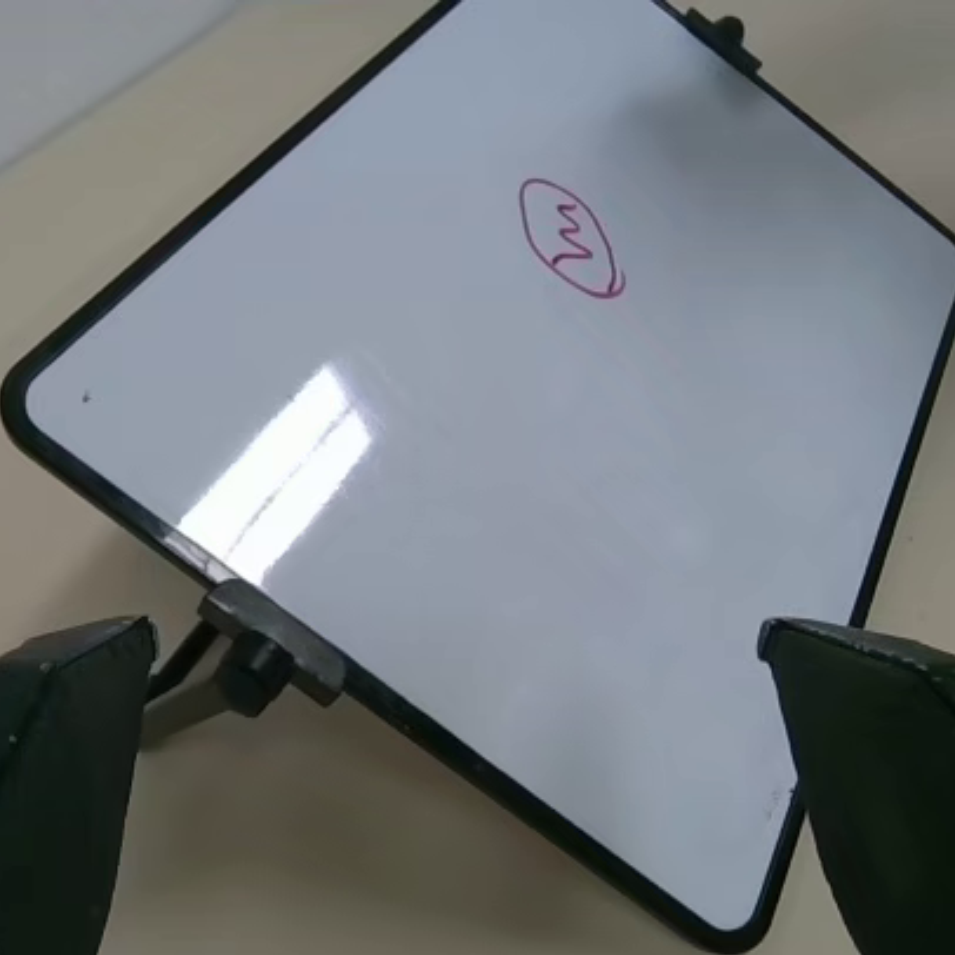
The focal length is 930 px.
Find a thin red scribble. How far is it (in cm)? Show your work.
Pixel: (598, 281)
Endpoints: (520, 190), (622, 291)
Apparent span = √((622 − 520)² + (291 − 190)²) = 144 px
Actual span ≈ 3.5 cm
Distance from the camera = focal length × actual span / apparent span = 930 × 3.5 / 144 = 22.6 cm
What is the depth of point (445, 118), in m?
0.22
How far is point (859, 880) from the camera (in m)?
0.08
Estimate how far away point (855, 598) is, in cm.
22.0
